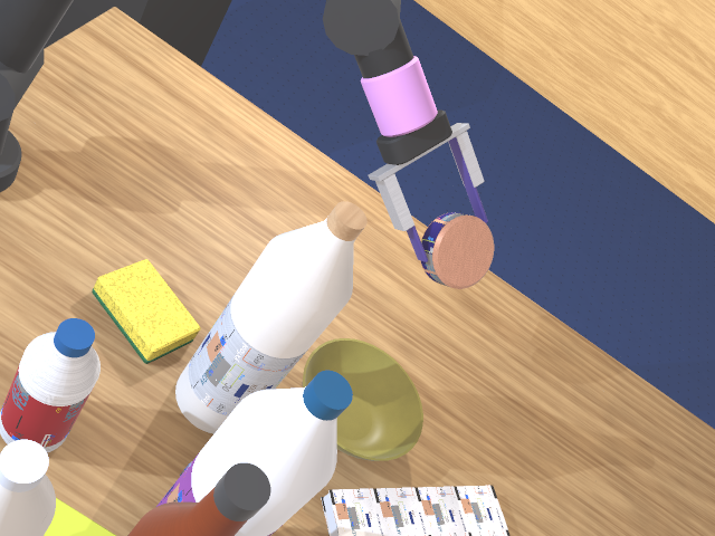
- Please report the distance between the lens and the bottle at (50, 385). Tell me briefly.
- The depth of the bottle at (50, 385) is 0.65 m.
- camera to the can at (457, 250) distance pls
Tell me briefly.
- Measured from the camera, the can at (457, 250) is 0.90 m away.
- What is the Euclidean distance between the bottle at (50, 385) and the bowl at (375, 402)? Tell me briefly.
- The bowl at (375, 402) lies at a distance from the bottle at (50, 385) of about 0.42 m.
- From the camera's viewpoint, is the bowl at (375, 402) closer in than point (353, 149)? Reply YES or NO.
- YES
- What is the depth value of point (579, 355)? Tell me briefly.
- Point (579, 355) is at a depth of 1.23 m.
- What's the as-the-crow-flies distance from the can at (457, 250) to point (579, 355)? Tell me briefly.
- The actual distance between the can at (457, 250) and point (579, 355) is close to 0.43 m.
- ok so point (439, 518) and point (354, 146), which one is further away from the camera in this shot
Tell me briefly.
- For point (439, 518) versus point (354, 146), the deeper object is point (354, 146).
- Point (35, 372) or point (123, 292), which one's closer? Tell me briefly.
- Measured from the camera, the closer of point (123, 292) and point (35, 372) is point (35, 372).
